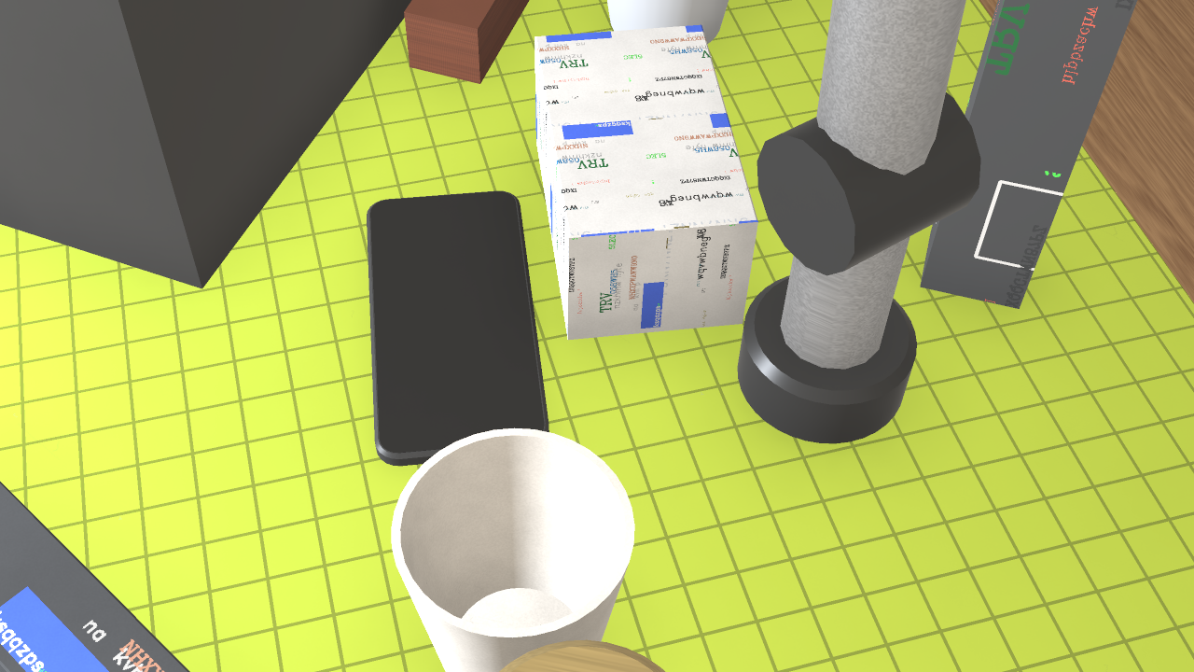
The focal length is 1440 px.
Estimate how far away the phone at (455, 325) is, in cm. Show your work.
True size ~ 7.1 cm
Edge pixels: (371, 335), (534, 317)
Size in the image = sqrt((534 - 371)**2 + (335 - 317)**2) = 164 px
Distance from the camera = focal length * true size / size in the image = 1440 * 7.1 / 164 = 62.3 cm
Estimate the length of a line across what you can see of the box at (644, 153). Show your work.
True size ~ 14.2 cm
Edge pixels: (633, 30), (661, 330)
Size in the image = sqrt((661 - 633)**2 + (330 - 30)**2) = 301 px
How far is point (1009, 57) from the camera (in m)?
0.548
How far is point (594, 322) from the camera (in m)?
0.624
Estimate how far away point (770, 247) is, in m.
0.669
